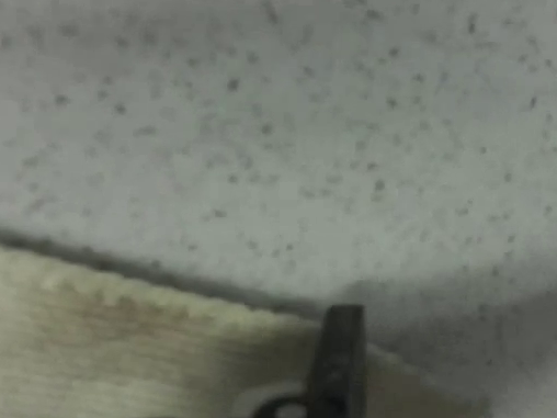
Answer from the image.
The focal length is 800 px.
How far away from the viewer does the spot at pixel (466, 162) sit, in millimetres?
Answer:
166 mm
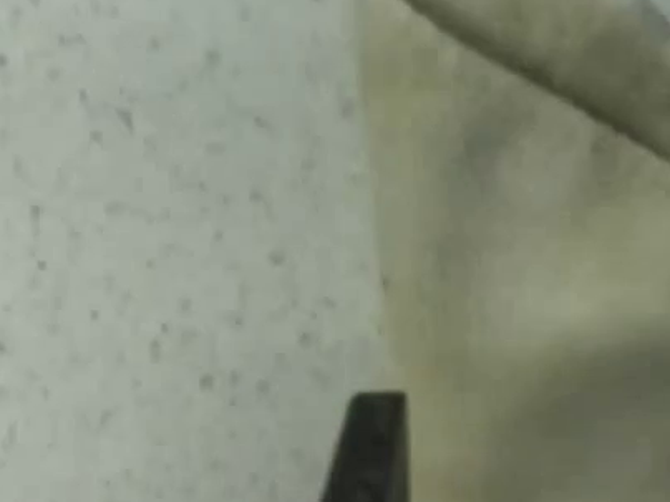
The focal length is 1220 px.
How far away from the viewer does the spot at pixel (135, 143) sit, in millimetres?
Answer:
223 mm
